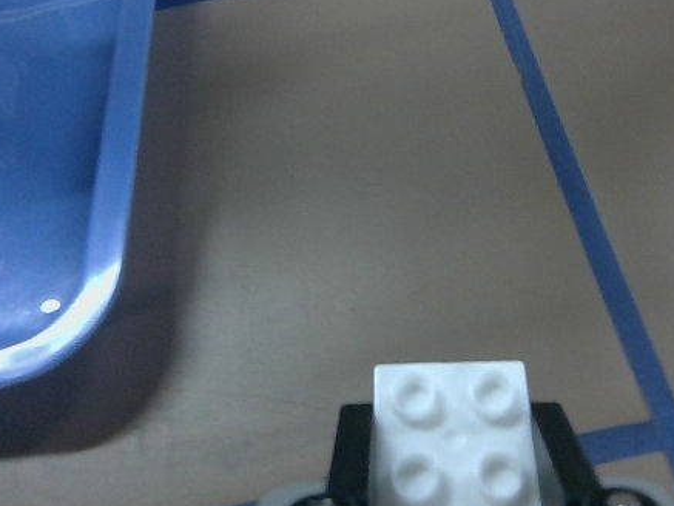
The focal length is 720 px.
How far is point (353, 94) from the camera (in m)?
0.311
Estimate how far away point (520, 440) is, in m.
0.142
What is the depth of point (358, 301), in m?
0.258
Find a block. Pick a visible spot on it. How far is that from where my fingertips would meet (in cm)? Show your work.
Where the fingertips would meet: pixel (450, 448), depth ~ 16.0 cm
Block: pixel (454, 479), depth ~ 13.9 cm
Ahead = object depth - fingertip depth = 13.9 - 16.0 = -2.1 cm
Right of the fingertips ~ -0.1 cm
Down from the fingertips ~ -0.2 cm
Straight-line distance = sqrt(ahead**2 + right**2 + down**2) = sqrt((-2.1)**2 + (-0.1)**2 + (-0.2)**2) = 2.1 cm
